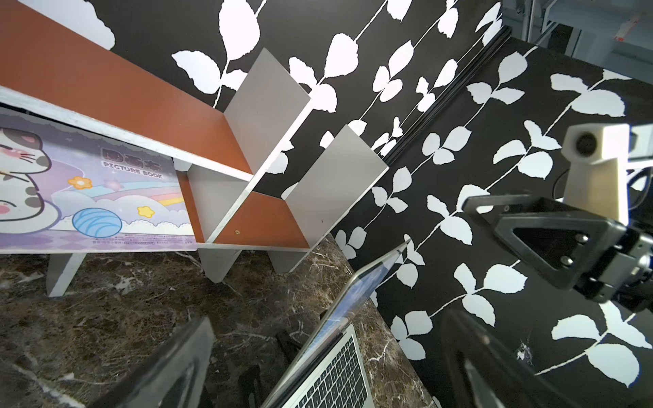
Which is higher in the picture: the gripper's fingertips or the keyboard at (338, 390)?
The gripper's fingertips are higher in the picture.
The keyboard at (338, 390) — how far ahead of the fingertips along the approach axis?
Only counting the approach direction, the keyboard at (338, 390) is forward of the fingertip plane by 132 millimeters.
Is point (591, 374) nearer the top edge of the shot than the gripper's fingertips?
No.
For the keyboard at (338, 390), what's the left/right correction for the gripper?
Measured sideways from the fingers, the position of the keyboard at (338, 390) is 29 millimeters to the right.
